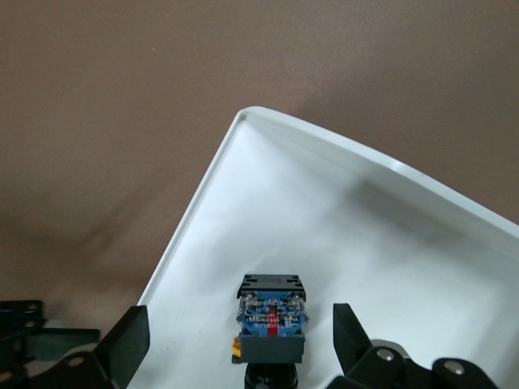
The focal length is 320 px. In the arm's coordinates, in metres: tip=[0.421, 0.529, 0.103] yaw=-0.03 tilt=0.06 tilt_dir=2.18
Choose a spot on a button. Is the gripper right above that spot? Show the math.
Button: at (237, 352)
Where the gripper would land: (240, 309)
Offset right in the picture ≈ -0.002 m
Offset up in the picture ≈ -0.023 m
Picture right, in the arm's axes = (cos(yaw), sin(yaw)) = (cos(-0.03), sin(-0.03)) = (1.000, -0.030)
Picture up, in the arm's axes = (-sin(yaw), cos(yaw)) = (0.030, 1.000)
Move = offset right × picture right + offset up × picture up = -0.002 × (1.000, -0.030) + (-0.023) × (0.030, 1.000) = (-0.003, -0.023) m
Goal = tip + move = (0.421, 0.529) + (-0.003, -0.023) = (0.418, 0.506) m
Distance to move = √((-0.003)² + (-0.023)²) = 0.023 m
Lined up (within 0.02 m)? 0.023 ≥ 0.02, so no
